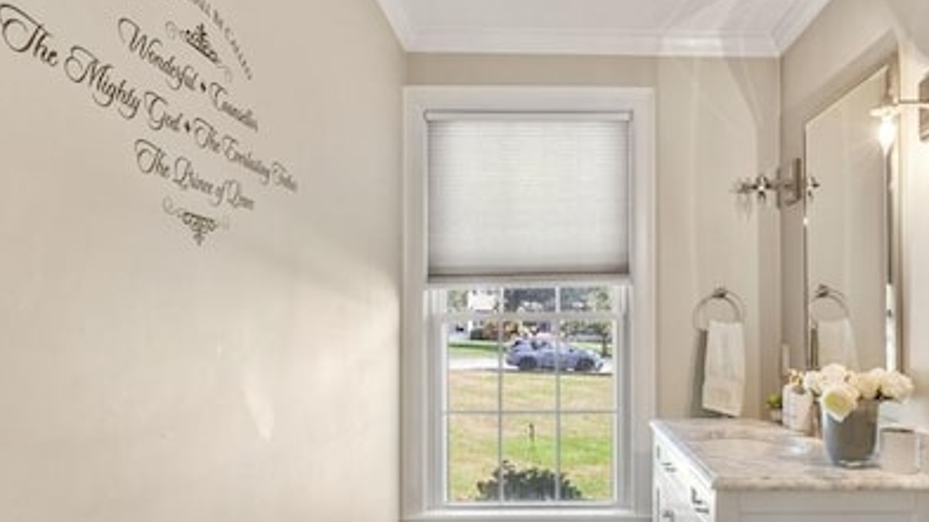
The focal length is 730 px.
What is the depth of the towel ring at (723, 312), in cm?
311.3
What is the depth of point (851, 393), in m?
1.977
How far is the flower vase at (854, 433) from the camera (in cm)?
202.1
